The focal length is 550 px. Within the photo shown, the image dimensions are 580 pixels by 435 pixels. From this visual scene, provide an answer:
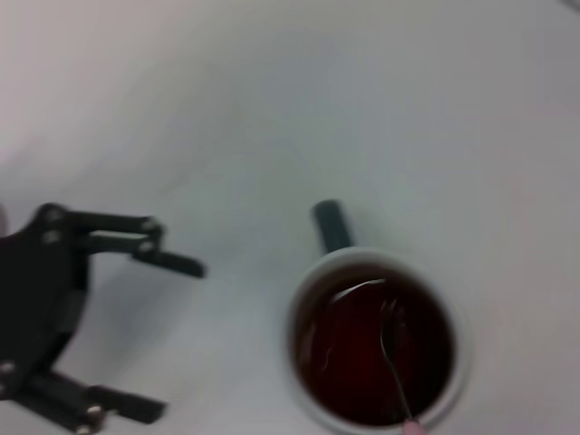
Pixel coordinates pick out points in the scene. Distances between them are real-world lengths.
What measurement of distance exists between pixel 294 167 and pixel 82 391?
18.4 centimetres

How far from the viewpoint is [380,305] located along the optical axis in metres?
0.30

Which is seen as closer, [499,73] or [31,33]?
[499,73]

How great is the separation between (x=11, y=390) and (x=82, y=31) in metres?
0.28

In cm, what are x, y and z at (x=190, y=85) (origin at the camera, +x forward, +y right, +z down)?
(38.5, -7.4, -9.3)

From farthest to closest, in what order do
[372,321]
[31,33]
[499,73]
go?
[31,33] → [499,73] → [372,321]

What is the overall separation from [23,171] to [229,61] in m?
0.16

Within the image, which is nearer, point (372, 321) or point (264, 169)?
point (372, 321)

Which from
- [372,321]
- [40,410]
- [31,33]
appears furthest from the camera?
[31,33]

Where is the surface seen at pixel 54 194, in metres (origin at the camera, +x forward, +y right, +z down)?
(0.375, -0.163, -0.017)

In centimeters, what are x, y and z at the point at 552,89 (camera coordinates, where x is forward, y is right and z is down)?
(34.3, 15.8, -8.0)

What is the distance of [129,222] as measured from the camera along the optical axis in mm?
243

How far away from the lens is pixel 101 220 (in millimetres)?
244

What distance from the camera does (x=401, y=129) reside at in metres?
0.35

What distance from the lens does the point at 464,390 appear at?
0.29m

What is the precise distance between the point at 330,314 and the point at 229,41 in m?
0.21

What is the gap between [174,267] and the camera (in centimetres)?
24.9

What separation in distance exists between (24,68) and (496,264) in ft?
1.17

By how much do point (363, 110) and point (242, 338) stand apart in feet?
0.54

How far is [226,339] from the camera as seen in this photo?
0.33 m

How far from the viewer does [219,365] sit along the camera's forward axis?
0.32 meters

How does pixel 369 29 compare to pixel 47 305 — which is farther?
pixel 369 29

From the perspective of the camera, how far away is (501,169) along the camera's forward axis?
33.3cm
